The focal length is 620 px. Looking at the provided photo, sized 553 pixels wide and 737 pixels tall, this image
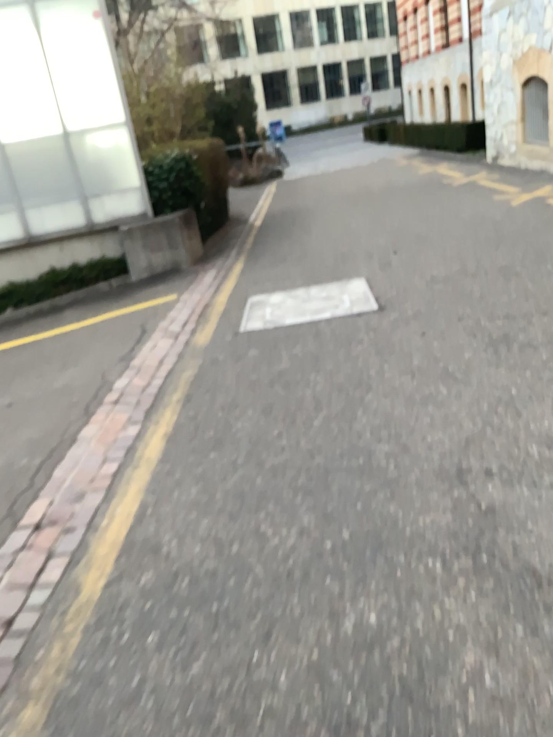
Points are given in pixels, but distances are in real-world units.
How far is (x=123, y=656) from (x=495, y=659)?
1.07m

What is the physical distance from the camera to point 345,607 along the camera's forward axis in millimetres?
1913

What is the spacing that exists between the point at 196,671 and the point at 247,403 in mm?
1894

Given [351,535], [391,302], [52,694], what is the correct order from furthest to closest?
[391,302]
[351,535]
[52,694]

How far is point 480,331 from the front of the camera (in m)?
3.93

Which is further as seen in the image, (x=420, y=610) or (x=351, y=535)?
(x=351, y=535)

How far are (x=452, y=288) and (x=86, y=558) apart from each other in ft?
11.5

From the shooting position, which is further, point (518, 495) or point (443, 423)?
point (443, 423)

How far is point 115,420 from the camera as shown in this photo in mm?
3633

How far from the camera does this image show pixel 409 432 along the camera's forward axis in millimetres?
2881

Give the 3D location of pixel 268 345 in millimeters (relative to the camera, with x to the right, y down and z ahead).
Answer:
(-52, -106, 4402)

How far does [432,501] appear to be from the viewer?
2338mm

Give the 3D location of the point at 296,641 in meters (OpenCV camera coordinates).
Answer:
(0.06, 0.82, 1.82)

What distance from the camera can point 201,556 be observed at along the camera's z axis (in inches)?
90.2

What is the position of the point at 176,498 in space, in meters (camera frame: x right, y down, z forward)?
(-0.43, 0.60, 2.72)

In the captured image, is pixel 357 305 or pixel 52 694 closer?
pixel 52 694

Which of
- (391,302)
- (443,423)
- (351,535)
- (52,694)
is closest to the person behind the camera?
(52,694)

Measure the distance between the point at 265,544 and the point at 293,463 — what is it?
578 millimetres

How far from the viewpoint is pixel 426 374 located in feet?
11.4

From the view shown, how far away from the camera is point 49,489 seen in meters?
2.96

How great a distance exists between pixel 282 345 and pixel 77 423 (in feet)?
4.83

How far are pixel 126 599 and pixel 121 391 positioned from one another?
2.08 meters

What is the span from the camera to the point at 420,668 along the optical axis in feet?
5.39
